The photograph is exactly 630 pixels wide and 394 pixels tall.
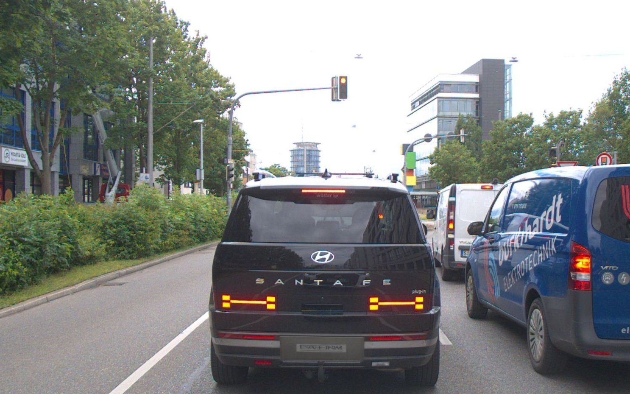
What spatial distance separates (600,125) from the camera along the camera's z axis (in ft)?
199

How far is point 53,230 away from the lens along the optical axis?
1319cm

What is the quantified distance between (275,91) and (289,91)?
61cm

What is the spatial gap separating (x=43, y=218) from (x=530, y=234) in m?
9.78

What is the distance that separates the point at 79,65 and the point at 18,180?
1652cm

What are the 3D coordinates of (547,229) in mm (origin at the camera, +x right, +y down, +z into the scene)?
(2200, 294, 6359)

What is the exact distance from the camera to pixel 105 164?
156 feet

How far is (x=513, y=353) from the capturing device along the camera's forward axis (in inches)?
279

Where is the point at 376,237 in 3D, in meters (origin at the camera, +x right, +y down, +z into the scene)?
(0.44, 0.28, 4.87)

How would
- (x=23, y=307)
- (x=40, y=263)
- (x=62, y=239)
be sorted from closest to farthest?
(x=23, y=307)
(x=40, y=263)
(x=62, y=239)

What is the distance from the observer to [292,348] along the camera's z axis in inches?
187

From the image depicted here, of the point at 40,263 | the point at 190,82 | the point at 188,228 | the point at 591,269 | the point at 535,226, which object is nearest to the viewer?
the point at 591,269

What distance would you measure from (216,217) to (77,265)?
9981 millimetres

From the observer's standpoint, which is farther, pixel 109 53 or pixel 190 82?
pixel 190 82

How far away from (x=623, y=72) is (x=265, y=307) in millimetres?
65270

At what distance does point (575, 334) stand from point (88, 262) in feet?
41.4

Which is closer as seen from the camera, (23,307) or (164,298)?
(23,307)

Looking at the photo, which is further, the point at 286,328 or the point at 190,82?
the point at 190,82

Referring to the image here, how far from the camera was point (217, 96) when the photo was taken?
57.6m

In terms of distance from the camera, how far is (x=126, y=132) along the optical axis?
43.6 meters

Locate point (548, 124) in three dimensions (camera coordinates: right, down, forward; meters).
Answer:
(20.38, -6.02, 58.89)

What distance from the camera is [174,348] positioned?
734cm

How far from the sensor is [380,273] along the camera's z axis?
4.85 meters
